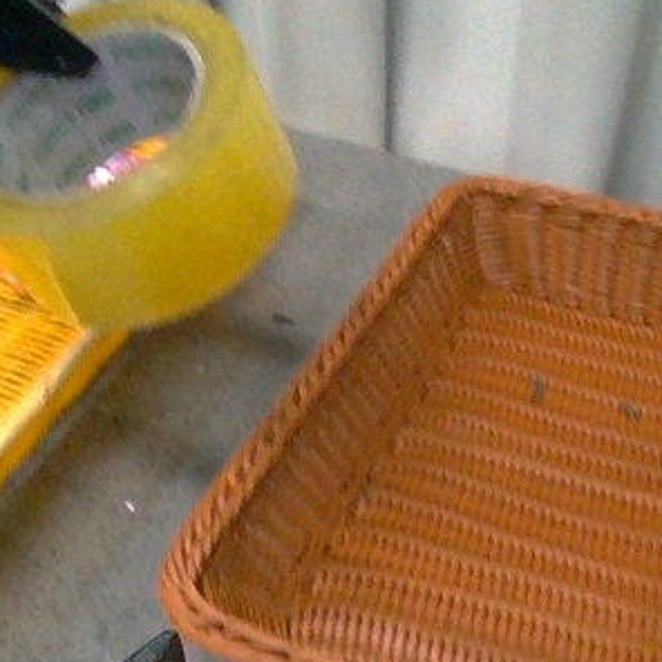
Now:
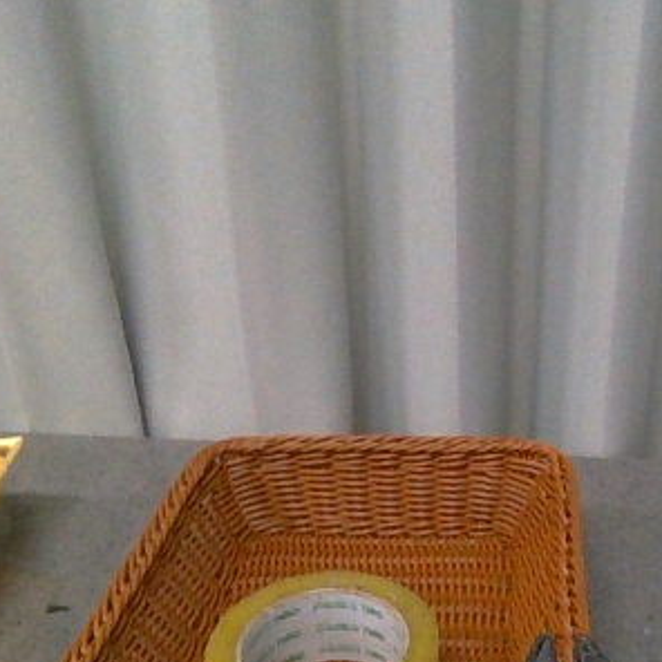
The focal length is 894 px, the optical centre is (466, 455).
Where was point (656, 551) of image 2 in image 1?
out of view
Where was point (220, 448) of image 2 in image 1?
[471, 185]
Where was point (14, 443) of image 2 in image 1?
hidden
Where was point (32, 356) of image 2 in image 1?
[288, 39]
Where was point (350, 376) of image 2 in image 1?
[619, 128]
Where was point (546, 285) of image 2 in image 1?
out of view
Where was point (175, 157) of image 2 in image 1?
out of view
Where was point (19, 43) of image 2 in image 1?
out of view
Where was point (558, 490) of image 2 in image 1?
out of view
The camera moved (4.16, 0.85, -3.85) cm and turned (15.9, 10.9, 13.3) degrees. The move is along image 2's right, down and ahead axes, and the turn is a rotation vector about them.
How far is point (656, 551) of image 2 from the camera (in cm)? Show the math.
In image 1: out of view, so can't triangulate
Depth ≈ 60.1 cm
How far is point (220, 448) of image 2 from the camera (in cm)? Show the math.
In image 1: (471, 185)
Lens distortion: small
Without the rotation = (471, 185) rotated by (-15.9, -10.9, -13.3) degrees = (270, 462)
Parallax in x = 270 - 220 = 50 px
Pixels from centre = 270 - 466 = -196 px
Depth = (focal length × move right - pixels from centre × move ahead) / parallax = (894 × 4.16 - (-196) × (-3.85)) / 50 = (3719.04 - 754.6) / 50 = 2964.44 / 50 = 59.3 cm
